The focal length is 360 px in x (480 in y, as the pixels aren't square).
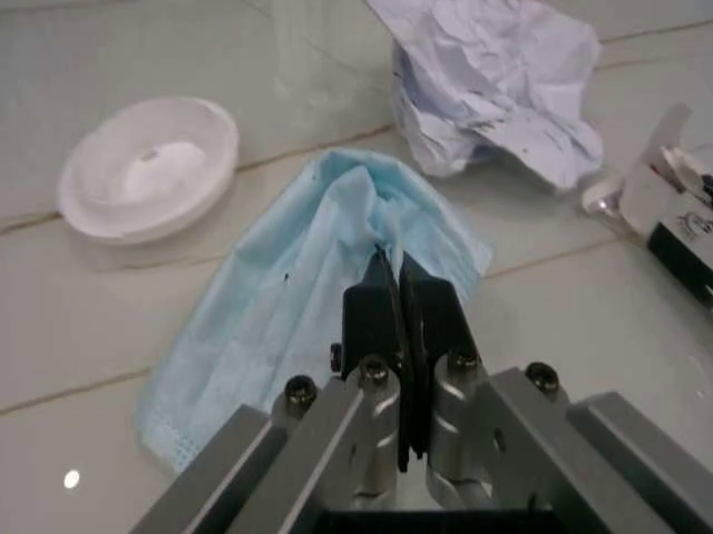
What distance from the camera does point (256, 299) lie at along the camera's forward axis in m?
0.16

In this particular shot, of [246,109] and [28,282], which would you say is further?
[246,109]

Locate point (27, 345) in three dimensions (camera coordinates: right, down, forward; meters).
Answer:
(-0.143, 0.026, 0.156)

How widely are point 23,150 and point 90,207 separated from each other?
11.3 cm

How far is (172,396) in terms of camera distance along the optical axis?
138mm

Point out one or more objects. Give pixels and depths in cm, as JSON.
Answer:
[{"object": "white lid", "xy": [150, 167], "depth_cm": 21.0}, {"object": "blue face mask", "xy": [301, 323], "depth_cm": 14.2}, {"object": "small wrapper", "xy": [668, 206], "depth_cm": 15.5}]

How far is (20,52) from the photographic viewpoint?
12.40 inches

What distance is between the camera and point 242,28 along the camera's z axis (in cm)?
31.7

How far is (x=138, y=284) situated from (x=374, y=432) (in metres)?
0.14

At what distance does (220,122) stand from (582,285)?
7.78 inches

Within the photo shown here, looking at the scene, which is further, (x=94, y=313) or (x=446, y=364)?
(x=94, y=313)

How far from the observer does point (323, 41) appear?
293 millimetres

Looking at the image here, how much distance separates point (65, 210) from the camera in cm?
17.5

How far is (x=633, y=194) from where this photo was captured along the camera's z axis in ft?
0.55

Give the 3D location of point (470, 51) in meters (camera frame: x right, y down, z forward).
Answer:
(0.062, -0.086, 0.193)

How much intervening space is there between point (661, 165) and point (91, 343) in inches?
10.20

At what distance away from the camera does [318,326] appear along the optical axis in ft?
0.47
